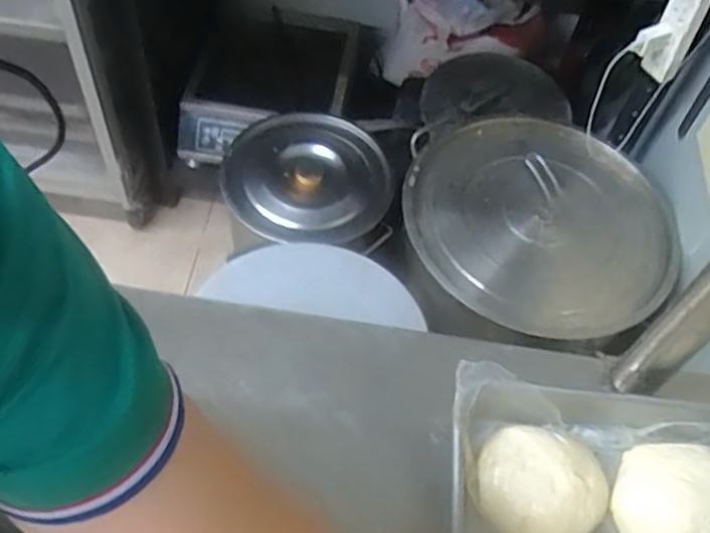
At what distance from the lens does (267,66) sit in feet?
5.50

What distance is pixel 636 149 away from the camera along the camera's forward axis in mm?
1331

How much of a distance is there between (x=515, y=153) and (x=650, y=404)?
2.723ft

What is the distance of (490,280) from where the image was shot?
1.15 meters

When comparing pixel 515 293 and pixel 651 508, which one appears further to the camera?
pixel 515 293

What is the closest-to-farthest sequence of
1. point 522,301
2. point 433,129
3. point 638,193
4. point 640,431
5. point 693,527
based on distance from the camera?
point 693,527, point 640,431, point 522,301, point 638,193, point 433,129

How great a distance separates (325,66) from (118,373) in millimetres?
1602

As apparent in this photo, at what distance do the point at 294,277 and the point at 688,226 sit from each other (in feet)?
2.35

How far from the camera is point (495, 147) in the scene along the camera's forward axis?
1.32m

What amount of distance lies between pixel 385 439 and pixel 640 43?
0.83 m

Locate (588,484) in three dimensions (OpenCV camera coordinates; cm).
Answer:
(17.5, 16.3, 52.4)

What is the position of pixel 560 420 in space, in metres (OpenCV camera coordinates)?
(0.166, 0.125, 0.565)

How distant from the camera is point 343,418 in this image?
0.57 meters

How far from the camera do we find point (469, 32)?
161.3 centimetres

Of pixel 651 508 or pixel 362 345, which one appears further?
pixel 362 345

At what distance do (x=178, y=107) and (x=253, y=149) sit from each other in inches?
13.22

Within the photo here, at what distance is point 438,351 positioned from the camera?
23.55 inches

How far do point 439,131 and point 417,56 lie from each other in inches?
17.20

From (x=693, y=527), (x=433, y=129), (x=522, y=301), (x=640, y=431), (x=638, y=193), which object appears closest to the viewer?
(x=693, y=527)

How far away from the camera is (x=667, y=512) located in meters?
0.52

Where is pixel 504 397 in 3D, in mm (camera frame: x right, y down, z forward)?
(119, 104, 556)

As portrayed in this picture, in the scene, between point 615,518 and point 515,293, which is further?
point 515,293

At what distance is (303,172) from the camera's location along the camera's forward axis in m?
1.33
